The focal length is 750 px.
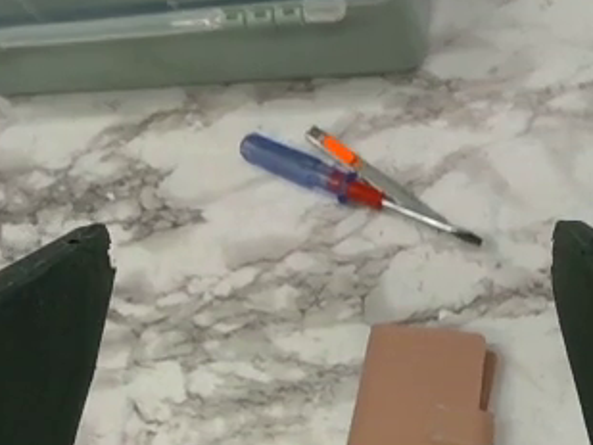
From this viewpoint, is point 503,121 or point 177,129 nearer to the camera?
point 503,121

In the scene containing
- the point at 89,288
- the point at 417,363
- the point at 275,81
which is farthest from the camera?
the point at 275,81

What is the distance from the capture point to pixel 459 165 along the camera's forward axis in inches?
19.85

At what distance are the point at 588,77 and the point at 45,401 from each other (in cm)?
45.7

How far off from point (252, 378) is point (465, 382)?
0.144 m

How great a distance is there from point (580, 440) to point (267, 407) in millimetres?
189

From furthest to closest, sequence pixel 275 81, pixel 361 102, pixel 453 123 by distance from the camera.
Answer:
pixel 275 81 → pixel 361 102 → pixel 453 123

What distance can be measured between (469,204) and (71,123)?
0.350 m

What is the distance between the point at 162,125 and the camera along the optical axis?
61.2 centimetres

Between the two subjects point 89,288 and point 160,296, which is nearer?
point 89,288

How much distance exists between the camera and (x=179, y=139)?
0.601 metres

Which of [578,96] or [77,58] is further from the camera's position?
[77,58]

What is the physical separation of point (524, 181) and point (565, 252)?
0.359 meters

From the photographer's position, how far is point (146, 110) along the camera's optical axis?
624mm

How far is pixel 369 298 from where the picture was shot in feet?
1.618

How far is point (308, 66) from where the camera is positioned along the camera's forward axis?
21.77 inches

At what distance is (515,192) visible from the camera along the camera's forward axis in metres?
0.483

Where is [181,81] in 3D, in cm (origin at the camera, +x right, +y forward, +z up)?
(-9.2, 61.0, 11.5)

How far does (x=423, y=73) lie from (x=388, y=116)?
4.2cm

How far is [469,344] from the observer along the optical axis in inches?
17.14

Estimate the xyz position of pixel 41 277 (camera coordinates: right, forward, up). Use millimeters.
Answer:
(-40, 122, -8)

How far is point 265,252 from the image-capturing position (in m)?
0.533

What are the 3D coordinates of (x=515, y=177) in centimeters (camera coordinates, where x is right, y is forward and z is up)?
(14.4, 48.7, 3.0)
